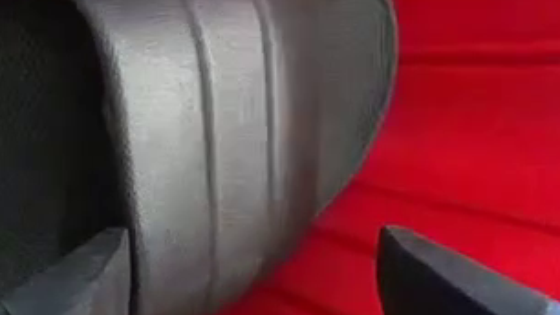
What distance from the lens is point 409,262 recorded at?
9.5 centimetres

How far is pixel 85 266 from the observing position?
8.4 centimetres

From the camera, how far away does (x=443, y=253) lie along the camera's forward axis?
0.313ft

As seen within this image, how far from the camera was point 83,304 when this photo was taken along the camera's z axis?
2.90 inches
